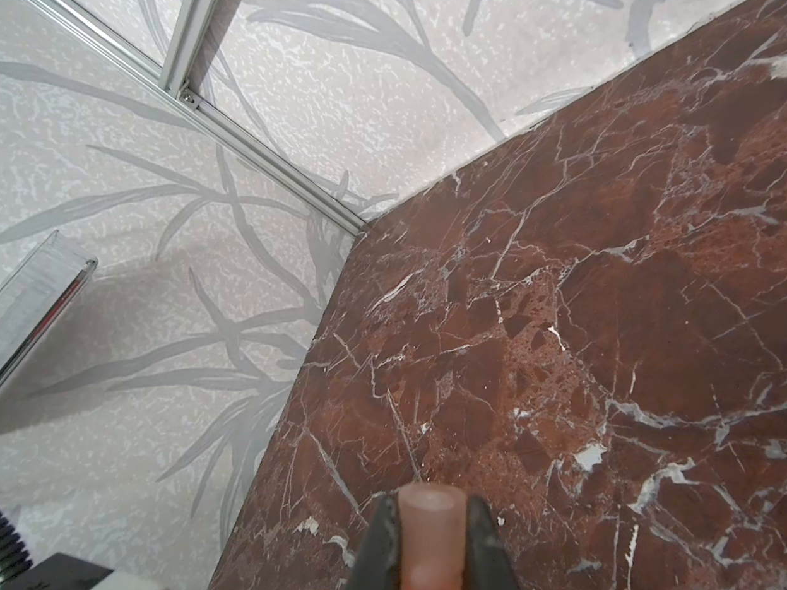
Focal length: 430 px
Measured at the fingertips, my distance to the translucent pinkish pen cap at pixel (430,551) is 2 centimeters.
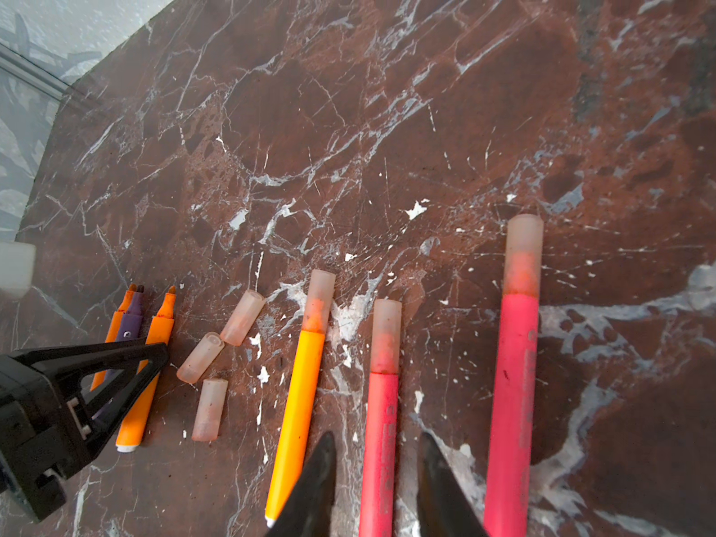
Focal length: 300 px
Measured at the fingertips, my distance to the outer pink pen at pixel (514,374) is 7 centimeters.
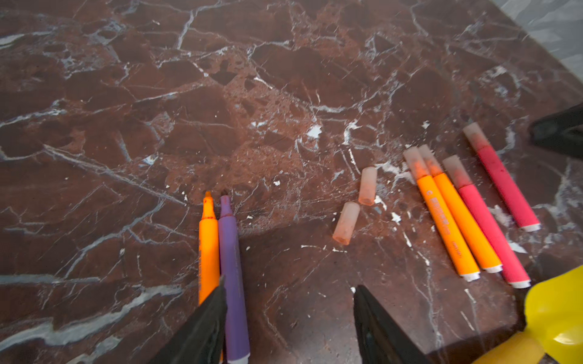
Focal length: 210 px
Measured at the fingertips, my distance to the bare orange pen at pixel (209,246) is 9 centimeters.
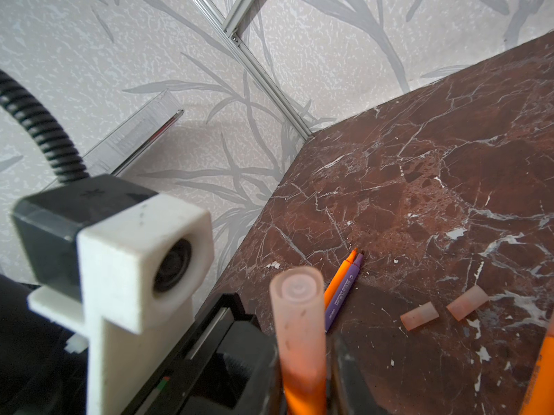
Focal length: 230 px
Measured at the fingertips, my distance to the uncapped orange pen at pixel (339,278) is 26 centimeters.
